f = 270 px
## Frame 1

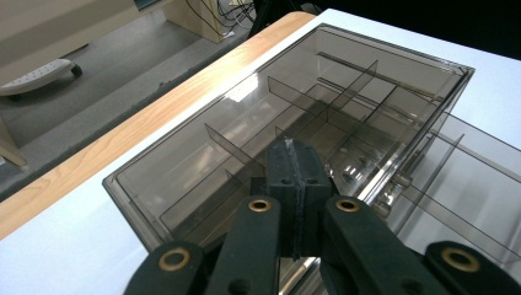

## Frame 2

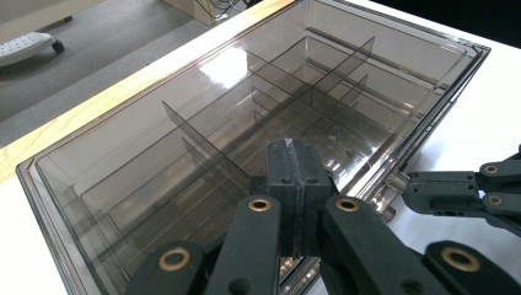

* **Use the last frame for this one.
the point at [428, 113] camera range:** 13.0 centimeters
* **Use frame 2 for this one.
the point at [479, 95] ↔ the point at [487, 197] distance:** 18.6 centimeters
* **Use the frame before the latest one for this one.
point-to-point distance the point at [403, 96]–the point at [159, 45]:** 171.1 centimeters
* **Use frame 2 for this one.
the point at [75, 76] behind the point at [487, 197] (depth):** 118.7 centimeters
